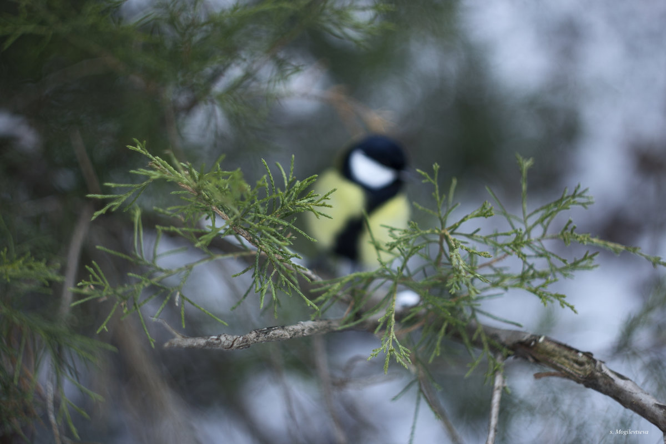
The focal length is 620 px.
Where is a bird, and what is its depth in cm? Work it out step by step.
Position in the image: (362, 197)
Opposite edges: (345, 256), (385, 135)
Apparent span = √((385 - 345)² + (256 - 135)²) = 127 px
True span ≈ 7.5 cm
Distance = focal length · true span / apparent span = 620 · 7.5 / 127 = 36.6 cm
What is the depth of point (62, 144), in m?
0.286
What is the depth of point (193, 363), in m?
0.372
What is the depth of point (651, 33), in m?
0.489
